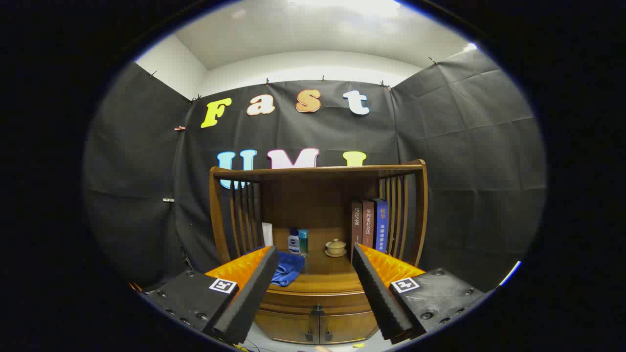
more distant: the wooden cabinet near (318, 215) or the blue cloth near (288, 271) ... wooden cabinet
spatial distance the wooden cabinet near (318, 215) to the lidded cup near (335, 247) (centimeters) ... 17.5
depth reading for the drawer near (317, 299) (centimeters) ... 32.2
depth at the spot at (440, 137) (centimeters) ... 74.5
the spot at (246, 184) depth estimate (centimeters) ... 55.3
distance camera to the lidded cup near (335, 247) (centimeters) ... 57.1
